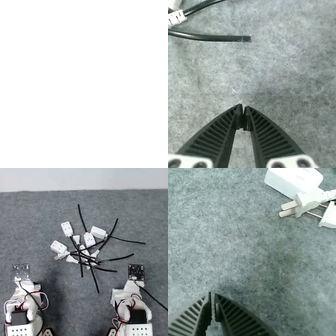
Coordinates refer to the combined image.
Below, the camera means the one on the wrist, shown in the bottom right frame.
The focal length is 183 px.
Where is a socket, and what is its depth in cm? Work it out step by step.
Pixel: (294, 179)
Edge pixels: (266, 183), (320, 183)
Size in the image = 320 - 266 = 54 px
Real size: about 4.7 cm
Depth = focal length * real size / size in the image = 183 * 4.7 / 54 = 15.9 cm
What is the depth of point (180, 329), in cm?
9.2
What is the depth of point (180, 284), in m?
0.16
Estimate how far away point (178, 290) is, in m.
0.16
